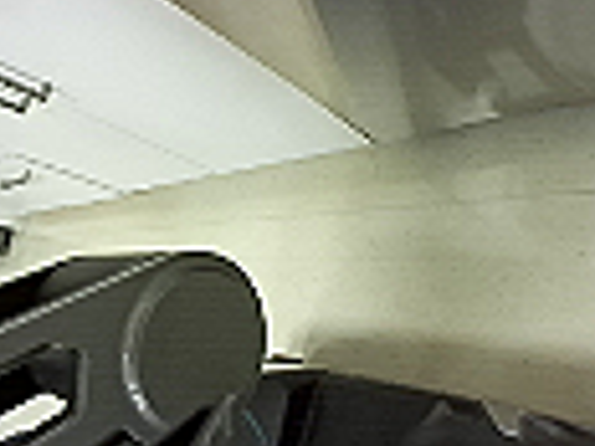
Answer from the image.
[request] Has the point at (x=192, y=417) got more than 90 millimeters of space between it and the camera?
[reply] Yes.
[request] Quick one: depth of the point at (x=187, y=330)? A rough figure will do. Tell me briefly.
[reply] The point at (x=187, y=330) sits about 276 millimeters away.
[request] Which is the more distant of the point at (x=479, y=274) and the point at (x=356, y=274)? Tell me briefly.
[reply] Probably the point at (x=356, y=274).
[request] Estimate depth: the point at (x=43, y=181). A rough figure will do. Tell me briefly.
[reply] The depth is 1510 millimeters.
[request] Which lies at a shorter distance from the camera: the point at (x=94, y=356) or the point at (x=346, y=217)? Tell me briefly.
[reply] The nearer one is the point at (x=94, y=356).
